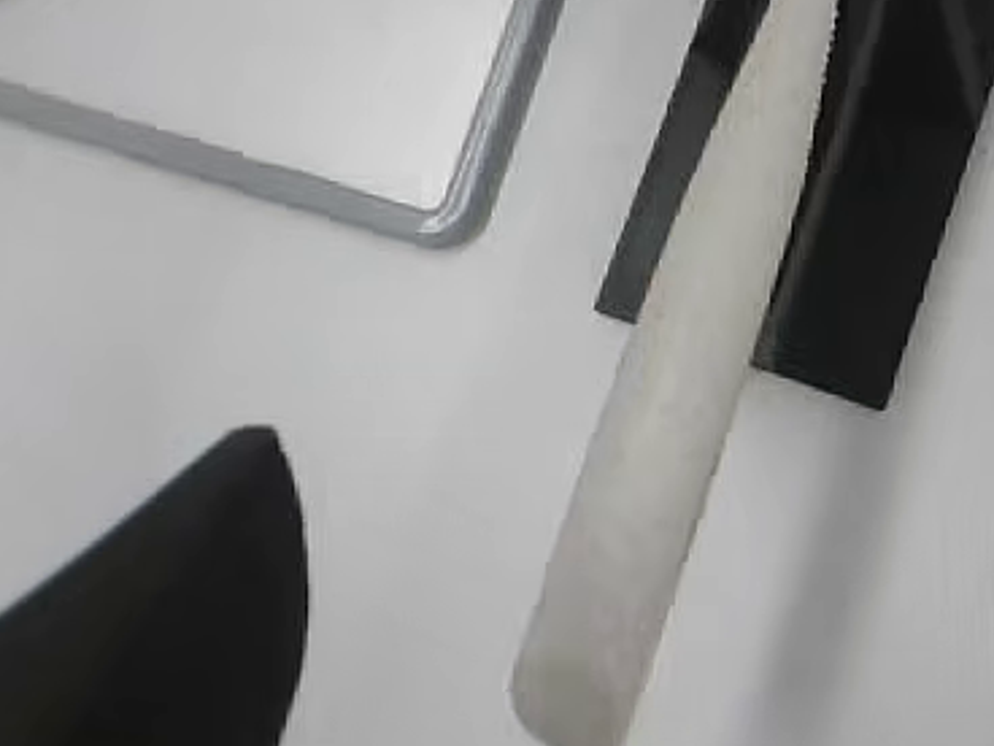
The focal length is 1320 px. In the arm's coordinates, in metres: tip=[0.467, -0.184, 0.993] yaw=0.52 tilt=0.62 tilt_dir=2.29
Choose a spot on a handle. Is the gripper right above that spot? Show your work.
Handle: at (679, 387)
Going straight down, the gripper lands at: (775, 508)
Gap right in the image: about -0.007 m
Gap up in the image: about 0.019 m
Image right, in the arm's axes = (cos(yaw), sin(yaw)) = (cos(0.52), sin(0.52)) = (0.868, 0.497)
Image up, in the arm's axes = (-sin(yaw), cos(yaw)) = (-0.497, 0.868)
Move = gap right * image right + gap up * image up = -0.007 * (0.868, 0.497) + 0.019 * (-0.497, 0.868) = (-0.016, 0.013) m
Goal = tip + move = (0.467, -0.184) + (-0.016, 0.013) = (0.451, -0.171) m
Distance to move = sqrt((-0.016)^2 + 0.013^2) = 0.021 m
Lined up (within 0.02 m)? 0.021 >= 0.02, so no
